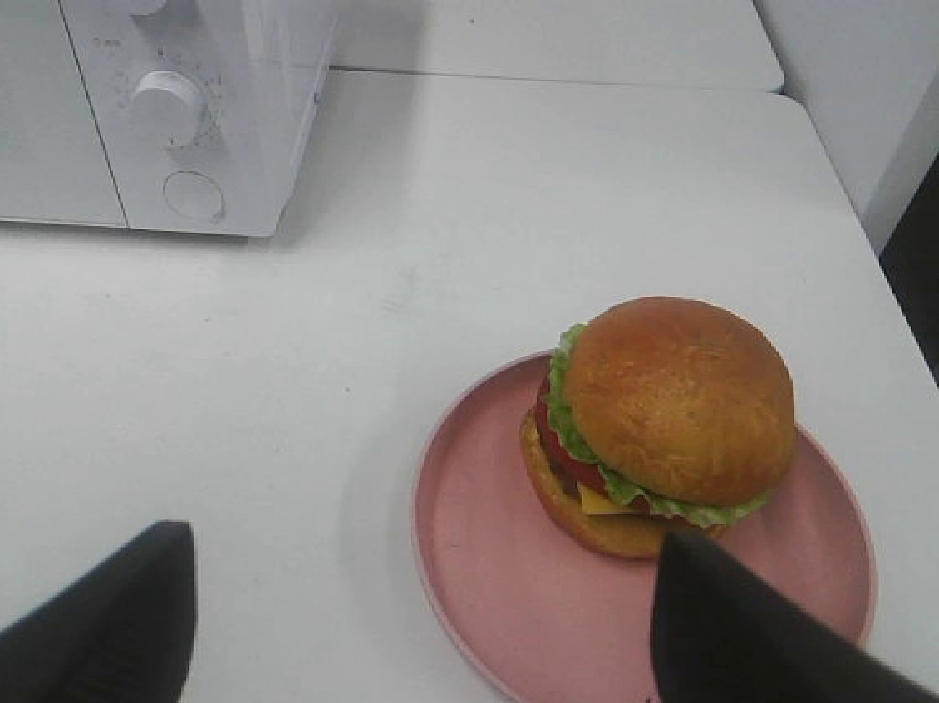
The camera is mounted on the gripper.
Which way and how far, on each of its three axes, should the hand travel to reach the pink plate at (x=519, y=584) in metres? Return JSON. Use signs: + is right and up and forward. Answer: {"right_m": 0.043, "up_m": -0.153, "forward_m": 0.213}
